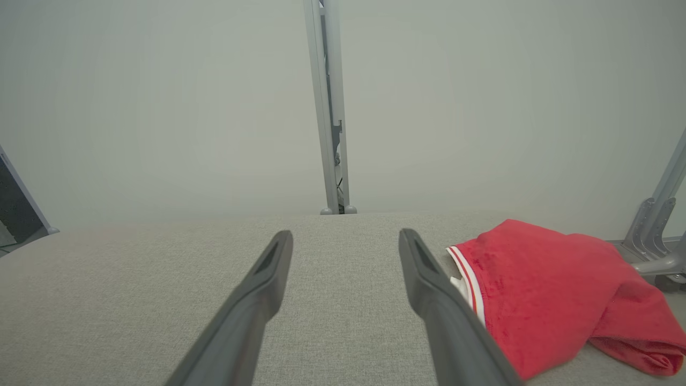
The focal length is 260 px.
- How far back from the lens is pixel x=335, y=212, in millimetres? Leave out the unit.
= 839
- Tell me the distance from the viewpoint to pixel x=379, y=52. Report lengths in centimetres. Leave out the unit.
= 64.5
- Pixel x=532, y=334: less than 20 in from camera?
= yes
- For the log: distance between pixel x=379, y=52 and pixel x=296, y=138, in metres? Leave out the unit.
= 0.304
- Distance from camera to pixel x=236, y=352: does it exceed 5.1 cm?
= yes
